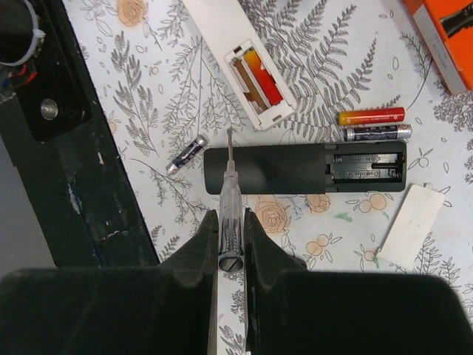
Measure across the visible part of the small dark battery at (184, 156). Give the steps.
Real span ~ 4.3 cm
Edge pixels: (169, 173), (204, 137)
Span in the image = sqrt((204 - 169)**2 + (173 - 137)**2) = 50 px
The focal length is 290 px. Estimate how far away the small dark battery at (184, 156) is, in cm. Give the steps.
Distance = focal length * real span / span in the image = 290 * 4.3 / 50 = 24.9 cm
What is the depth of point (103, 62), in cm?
26.1
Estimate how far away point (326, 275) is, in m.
0.03
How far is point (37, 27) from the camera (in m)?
0.26
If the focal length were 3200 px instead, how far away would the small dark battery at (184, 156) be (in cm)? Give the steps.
Distance = focal length * real span / span in the image = 3200 * 4.3 / 50 = 275.2 cm
